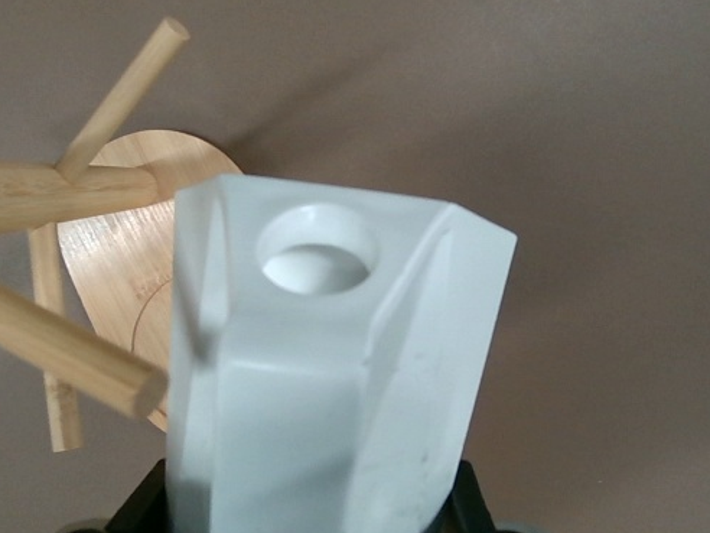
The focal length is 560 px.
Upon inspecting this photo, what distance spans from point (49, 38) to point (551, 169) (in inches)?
12.95

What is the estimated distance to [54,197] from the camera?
21.0 centimetres

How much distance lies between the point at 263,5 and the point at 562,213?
0.775 feet

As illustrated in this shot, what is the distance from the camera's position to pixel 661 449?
1.375 feet

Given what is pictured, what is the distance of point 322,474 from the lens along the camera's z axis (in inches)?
3.65

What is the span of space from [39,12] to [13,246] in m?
0.145

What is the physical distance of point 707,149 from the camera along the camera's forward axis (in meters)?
0.387

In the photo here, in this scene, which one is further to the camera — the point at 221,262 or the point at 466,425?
the point at 466,425

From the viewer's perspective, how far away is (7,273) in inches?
14.19

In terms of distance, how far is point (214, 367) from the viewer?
0.094 meters

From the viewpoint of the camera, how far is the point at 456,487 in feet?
0.441

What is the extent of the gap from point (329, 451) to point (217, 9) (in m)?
0.328

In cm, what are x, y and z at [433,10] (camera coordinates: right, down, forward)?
(4.9, -16.0, 35.8)

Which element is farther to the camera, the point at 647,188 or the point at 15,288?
the point at 647,188

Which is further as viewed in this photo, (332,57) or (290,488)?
(332,57)

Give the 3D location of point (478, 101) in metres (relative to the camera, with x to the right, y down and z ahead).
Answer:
(0.080, -0.107, 0.369)

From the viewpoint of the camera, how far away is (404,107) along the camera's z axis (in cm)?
36.6

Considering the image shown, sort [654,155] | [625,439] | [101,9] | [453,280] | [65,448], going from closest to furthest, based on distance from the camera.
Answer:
[453,280] < [65,448] < [101,9] < [654,155] < [625,439]

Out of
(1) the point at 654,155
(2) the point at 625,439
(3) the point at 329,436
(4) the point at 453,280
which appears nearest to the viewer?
(3) the point at 329,436

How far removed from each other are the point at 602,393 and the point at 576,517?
10.2cm

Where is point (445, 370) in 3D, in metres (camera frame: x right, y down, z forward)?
(0.019, 0.023, 0.121)

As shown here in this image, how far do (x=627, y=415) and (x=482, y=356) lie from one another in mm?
334

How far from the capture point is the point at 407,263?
0.103 meters
